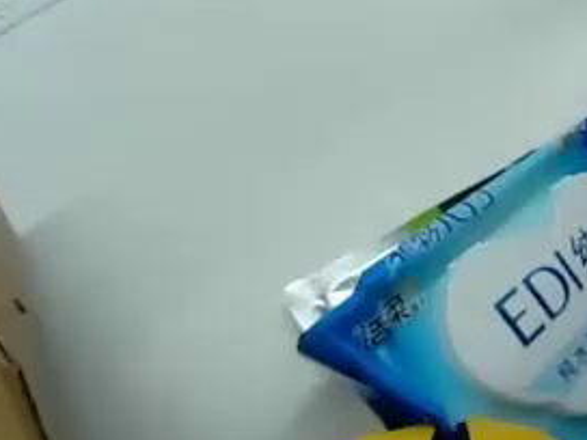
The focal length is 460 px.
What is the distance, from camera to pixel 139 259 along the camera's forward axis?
188 millimetres

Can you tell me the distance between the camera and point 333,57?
0.257m

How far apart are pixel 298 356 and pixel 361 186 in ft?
0.275

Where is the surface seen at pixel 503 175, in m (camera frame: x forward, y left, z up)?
(0.146, -0.072, 0.016)

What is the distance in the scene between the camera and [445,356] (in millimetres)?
116

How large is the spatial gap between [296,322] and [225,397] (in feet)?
0.133

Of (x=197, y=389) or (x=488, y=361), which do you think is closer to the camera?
(x=488, y=361)

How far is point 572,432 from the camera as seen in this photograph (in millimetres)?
108

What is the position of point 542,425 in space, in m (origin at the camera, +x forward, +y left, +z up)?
(0.109, -0.069, -0.062)

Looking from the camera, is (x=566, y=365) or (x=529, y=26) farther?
(x=529, y=26)

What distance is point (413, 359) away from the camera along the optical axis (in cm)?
11.5

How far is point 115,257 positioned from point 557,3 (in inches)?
15.47

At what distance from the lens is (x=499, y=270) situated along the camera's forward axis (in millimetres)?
128

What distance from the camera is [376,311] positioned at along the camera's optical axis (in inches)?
4.72

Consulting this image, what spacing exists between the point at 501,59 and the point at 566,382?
0.229 meters

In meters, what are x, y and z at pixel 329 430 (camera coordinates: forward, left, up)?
(0.152, -0.009, -0.075)

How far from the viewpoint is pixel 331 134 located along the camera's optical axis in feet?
0.737

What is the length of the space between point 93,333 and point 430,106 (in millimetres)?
202

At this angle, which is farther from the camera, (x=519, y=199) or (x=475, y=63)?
(x=475, y=63)

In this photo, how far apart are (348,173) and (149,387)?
128mm

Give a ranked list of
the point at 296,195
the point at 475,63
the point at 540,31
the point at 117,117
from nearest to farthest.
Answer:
the point at 296,195, the point at 117,117, the point at 475,63, the point at 540,31

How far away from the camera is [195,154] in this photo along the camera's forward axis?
0.712 ft

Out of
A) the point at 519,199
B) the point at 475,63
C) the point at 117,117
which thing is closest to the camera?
the point at 519,199
